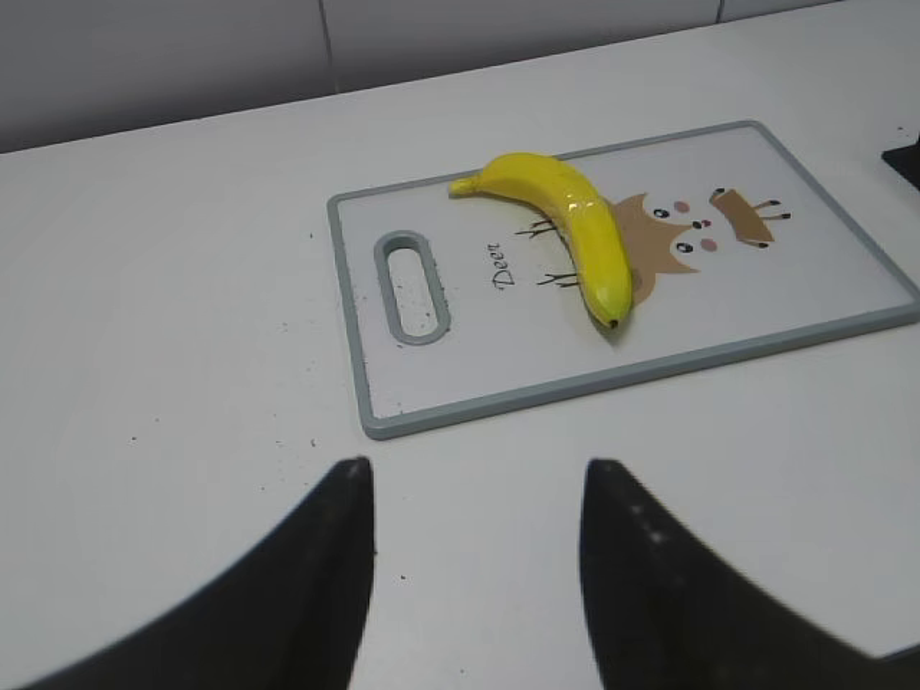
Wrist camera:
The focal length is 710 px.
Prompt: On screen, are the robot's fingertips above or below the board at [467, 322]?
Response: Below.

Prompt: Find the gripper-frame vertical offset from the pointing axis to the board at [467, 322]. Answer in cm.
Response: Down 8.7 cm.

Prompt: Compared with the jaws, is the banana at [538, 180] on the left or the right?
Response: Right.

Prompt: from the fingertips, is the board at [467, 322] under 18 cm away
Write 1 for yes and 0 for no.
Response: 0

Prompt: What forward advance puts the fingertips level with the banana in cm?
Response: Approx. 40.0 cm.

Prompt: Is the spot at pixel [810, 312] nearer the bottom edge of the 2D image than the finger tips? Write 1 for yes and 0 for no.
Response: 0.

